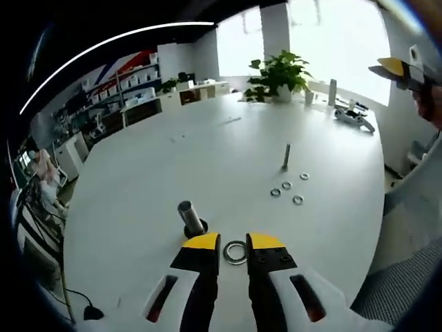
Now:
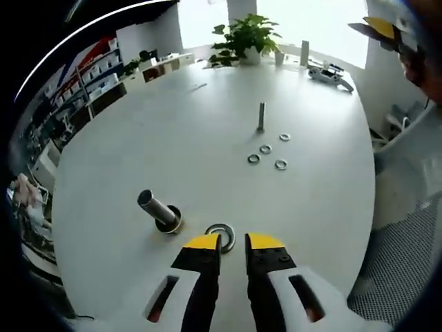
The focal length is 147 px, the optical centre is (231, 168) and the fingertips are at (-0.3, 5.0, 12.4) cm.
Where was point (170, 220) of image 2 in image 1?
[198, 231]
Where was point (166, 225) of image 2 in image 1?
[192, 234]
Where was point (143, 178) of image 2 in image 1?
[171, 190]
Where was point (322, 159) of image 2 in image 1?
[334, 198]
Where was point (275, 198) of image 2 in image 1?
[288, 226]
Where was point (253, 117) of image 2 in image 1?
[278, 156]
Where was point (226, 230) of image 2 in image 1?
[242, 246]
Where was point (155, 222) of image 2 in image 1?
[184, 229]
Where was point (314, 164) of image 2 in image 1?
[327, 202]
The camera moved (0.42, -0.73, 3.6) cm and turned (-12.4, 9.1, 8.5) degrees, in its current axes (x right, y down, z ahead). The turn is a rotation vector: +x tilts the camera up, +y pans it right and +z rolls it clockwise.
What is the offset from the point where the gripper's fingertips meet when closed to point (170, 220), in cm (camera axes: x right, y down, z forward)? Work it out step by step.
Match in image 1: (198, 231)
Lens distortion: large, but it has little effect on this depth
With the camera's turn undone = (198, 231) rotated by (12.4, -9.1, -8.5) degrees = (183, 204)
Parallax in y = 204 - 220 = -16 px
Pixels from centre = 204 - 168 = 36 px
Depth = (focal length · move down - pixels from centre · move ahead) / parallax = (147 · (-0.73) - 36 · 3.6) / (-16) = (-107.31 - 129.6) / (-16) = -236.91 / (-16) = 14.8 cm
Right of the camera ≈ -6.9 cm
Down from the camera ≈ 5.9 cm
From the fingertips = (right, down, depth) - fingertips = (-6.9, 5.9, 14.8) - (-0.3, 5.0, 12.4) = (-6.6, 0.9, 2.4) cm
Would closing now pinch that exact spot? no
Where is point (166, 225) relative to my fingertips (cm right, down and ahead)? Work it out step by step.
Match in image 1: (192, 234)
Lens distortion: large, but it has little effect on this depth
With the camera's turn undone = (192, 234) rotated by (12.4, -9.1, -8.5) degrees = (178, 207)
Parallax in y = 207 - 225 = -18 px
Pixels from centre = 207 - 168 = 39 px
Depth = (focal length · move down - pixels from centre · move ahead) / parallax = (147 · (-0.73) - 39 · 3.6) / (-18) = (-107.31 - 140.4) / (-18) = -247.71 / (-18) = 13.8 cm
Right of the camera ≈ -7.0 cm
Down from the camera ≈ 6.1 cm
From the fingertips = (right, down, depth) - fingertips = (-7.0, 6.1, 13.8) - (-0.3, 5.0, 12.4) = (-6.7, 1.1, 1.4) cm
Would closing now pinch that exact spot? no
